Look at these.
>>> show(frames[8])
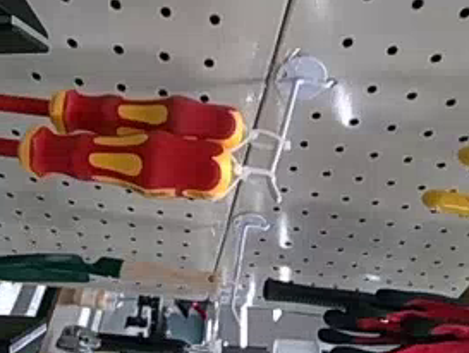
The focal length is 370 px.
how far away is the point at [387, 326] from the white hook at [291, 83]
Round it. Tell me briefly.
Around 0.20 m.
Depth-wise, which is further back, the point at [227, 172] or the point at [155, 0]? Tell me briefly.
Probably the point at [155, 0].
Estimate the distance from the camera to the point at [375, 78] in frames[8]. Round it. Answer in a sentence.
It's 0.25 m away.
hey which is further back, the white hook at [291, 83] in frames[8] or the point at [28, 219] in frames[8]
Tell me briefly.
Looks like the point at [28, 219] in frames[8].
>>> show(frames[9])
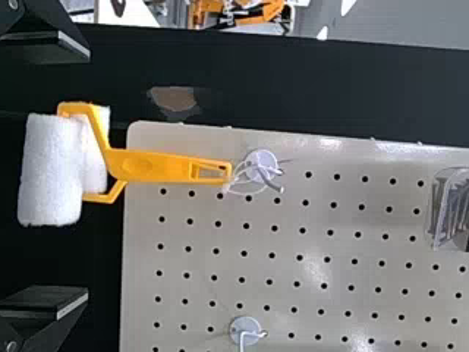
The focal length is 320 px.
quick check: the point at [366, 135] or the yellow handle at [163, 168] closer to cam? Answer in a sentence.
The yellow handle at [163, 168] is closer.
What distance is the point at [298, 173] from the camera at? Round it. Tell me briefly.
Roughly 0.32 m.
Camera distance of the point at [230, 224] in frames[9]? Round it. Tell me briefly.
0.33 m or so.
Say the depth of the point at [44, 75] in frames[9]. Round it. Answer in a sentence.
It's about 0.34 m away.
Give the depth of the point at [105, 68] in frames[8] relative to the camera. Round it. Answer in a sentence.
Its depth is about 0.25 m.
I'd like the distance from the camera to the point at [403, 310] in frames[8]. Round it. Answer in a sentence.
The camera is 0.28 m from the point at [403, 310] in frames[8].
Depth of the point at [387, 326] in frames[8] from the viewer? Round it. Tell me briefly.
Roughly 0.29 m.
